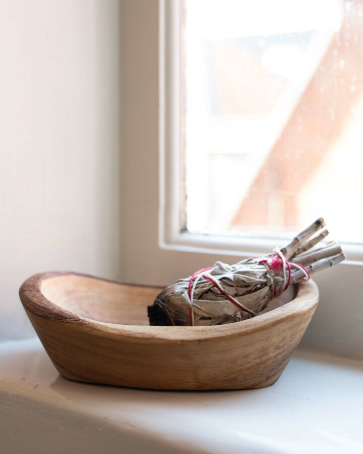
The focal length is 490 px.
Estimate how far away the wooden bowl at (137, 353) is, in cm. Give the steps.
Opposite edges: (18, 295), (317, 306)
Actual size ≈ 23.4 cm
Size in pixels = sqrt((317 - 18)^2 + (306 - 295)^2) = 299 px
Depth = focal length * actual size / size in pixels = 490 * 23.4 / 299 = 38.3 cm
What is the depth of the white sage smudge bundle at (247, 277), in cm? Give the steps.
Opposite edges: (152, 325), (339, 245)
Actual size ≈ 18.8 cm
Size in pixels = sqrt((339 - 152)^2 + (325 - 245)^2) = 203 px
Depth = focal length * actual size / size in pixels = 490 * 18.8 / 203 = 45.4 cm
